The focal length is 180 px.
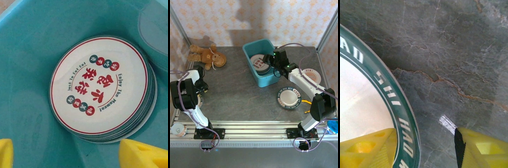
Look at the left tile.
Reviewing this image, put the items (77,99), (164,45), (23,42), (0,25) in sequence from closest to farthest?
(164,45)
(0,25)
(23,42)
(77,99)

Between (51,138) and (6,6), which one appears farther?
(6,6)

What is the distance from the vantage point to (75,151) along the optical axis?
0.30 meters

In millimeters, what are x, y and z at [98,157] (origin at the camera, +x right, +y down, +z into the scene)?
(23, 123, 301)

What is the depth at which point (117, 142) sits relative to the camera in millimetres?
296

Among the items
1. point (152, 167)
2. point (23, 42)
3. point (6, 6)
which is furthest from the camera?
point (6, 6)

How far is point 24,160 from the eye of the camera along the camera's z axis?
0.653ft

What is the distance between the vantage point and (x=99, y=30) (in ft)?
1.08

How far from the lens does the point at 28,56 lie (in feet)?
1.00

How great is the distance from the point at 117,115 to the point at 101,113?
0.092 feet

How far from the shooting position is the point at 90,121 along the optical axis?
0.29m

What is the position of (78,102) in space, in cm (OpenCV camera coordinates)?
(-0.9, 3.2, 31.3)

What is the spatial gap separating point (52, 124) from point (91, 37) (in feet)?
0.56

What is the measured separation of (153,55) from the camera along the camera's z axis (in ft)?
0.89

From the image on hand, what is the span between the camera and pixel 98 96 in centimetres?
29.9

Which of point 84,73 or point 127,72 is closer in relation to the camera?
point 127,72

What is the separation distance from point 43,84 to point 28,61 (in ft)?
0.18

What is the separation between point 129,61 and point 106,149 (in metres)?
0.15

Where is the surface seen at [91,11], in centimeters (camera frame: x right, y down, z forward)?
(1.1, -12.0, 29.0)

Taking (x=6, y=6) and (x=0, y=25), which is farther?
(x=6, y=6)

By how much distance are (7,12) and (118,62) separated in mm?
191

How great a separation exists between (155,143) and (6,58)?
26.4cm

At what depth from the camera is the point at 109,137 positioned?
0.897 ft
